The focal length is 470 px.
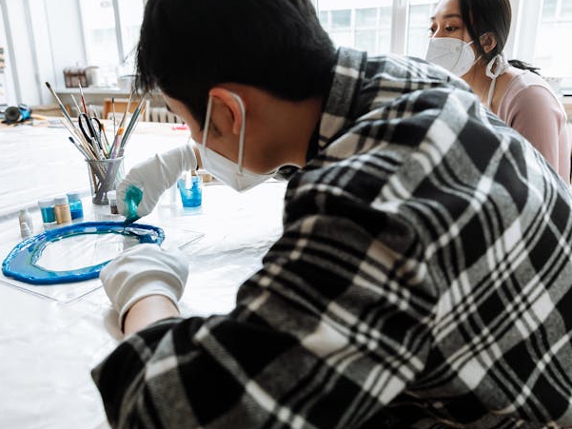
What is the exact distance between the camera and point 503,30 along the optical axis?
1469 mm

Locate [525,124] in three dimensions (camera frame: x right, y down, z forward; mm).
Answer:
(679, -256, 1334)

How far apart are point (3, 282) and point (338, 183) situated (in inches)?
24.2

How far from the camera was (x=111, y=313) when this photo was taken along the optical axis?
64 centimetres

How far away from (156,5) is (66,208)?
63 centimetres

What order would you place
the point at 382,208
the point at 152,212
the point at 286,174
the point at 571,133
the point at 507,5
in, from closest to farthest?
the point at 382,208 → the point at 286,174 → the point at 152,212 → the point at 507,5 → the point at 571,133

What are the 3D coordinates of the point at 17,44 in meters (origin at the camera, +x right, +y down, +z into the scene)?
(-2.15, -1.36, 3.67)

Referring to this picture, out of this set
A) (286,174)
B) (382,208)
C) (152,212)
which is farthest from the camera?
(152,212)

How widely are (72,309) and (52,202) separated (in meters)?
0.44

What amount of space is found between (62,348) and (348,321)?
395mm

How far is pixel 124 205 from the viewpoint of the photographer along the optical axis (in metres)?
1.00

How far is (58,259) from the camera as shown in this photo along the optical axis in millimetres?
807

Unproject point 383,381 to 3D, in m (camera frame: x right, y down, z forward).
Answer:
(0.07, 0.13, 0.36)

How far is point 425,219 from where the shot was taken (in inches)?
14.2

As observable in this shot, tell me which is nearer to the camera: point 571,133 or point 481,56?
point 481,56

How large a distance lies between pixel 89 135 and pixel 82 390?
73 cm

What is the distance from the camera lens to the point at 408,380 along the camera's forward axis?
0.37 m

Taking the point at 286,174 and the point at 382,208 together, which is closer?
the point at 382,208

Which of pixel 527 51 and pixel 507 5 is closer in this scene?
pixel 507 5

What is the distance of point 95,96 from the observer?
388cm

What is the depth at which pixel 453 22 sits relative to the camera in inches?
58.6

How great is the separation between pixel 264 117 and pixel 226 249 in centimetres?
36

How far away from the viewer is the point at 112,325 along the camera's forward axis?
61cm
